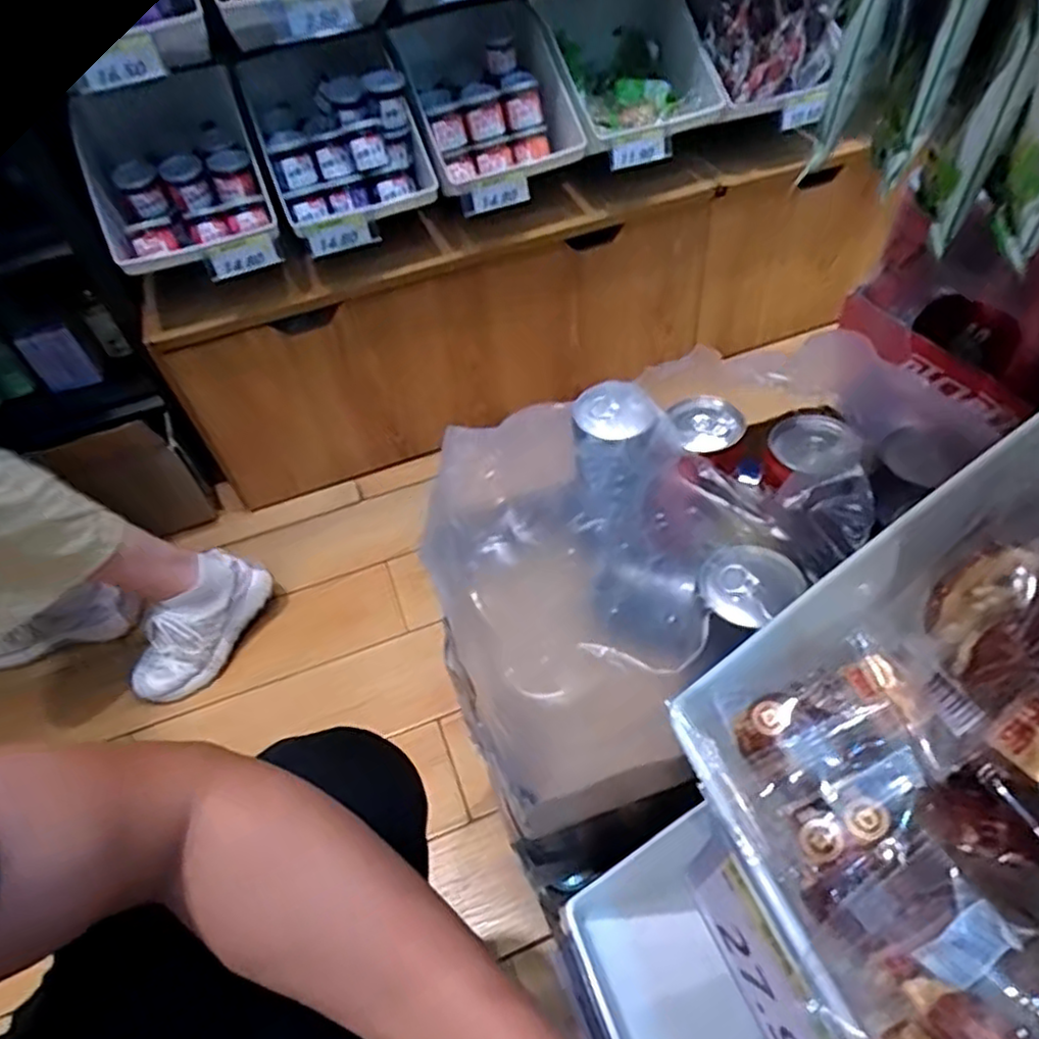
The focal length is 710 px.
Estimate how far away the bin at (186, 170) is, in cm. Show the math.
Edges: (187, 70), (237, 270)
Real size ≈ 27.0 cm
Apparent size = √((237 - 187)² + (270 - 70)²) = 206 px
Depth = focal length · real size / apparent size = 710 · 27.0 / 206 = 93.1 cm
